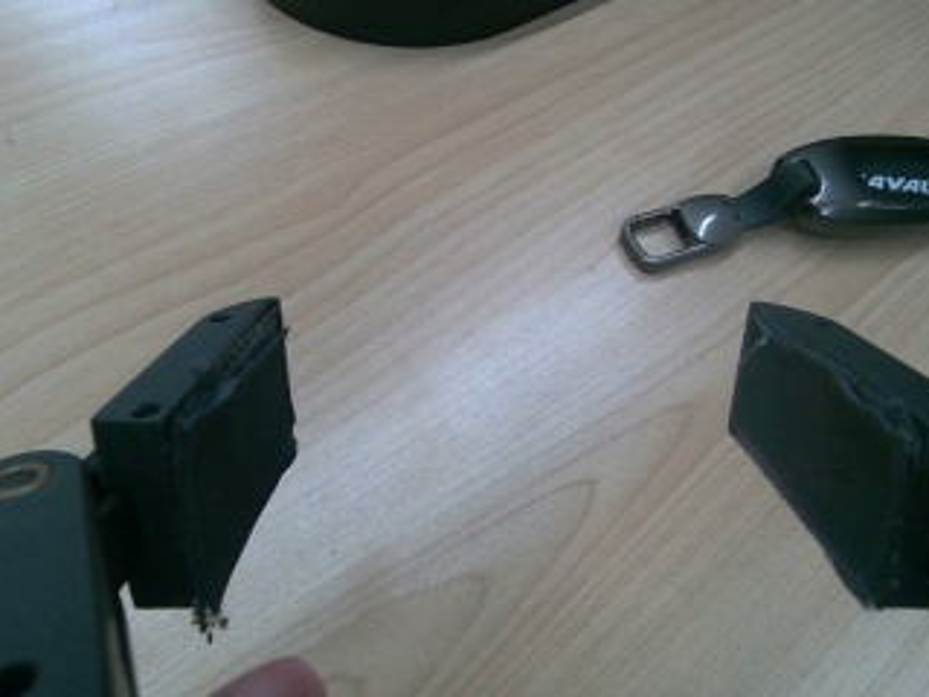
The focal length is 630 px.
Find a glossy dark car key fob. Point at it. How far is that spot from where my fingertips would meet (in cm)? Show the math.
Where the fingertips would meet: pixel (501, 321), depth ≈ 10.8 cm
Glossy dark car key fob: pixel (863, 184), depth ≈ 21.6 cm
Ahead = object depth - fingertip depth = 21.6 - 10.8 = 10.8 cm
Right of the fingertips ≈ 13.0 cm
Down from the fingertips ≈ -5.2 cm
Distance = √(ahead² + right² + down²) = √(10.8² + 13.0² + (-5.2)²) = 17.7 cm
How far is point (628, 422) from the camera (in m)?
0.182
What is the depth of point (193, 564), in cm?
7.6
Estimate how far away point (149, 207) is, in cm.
20.4
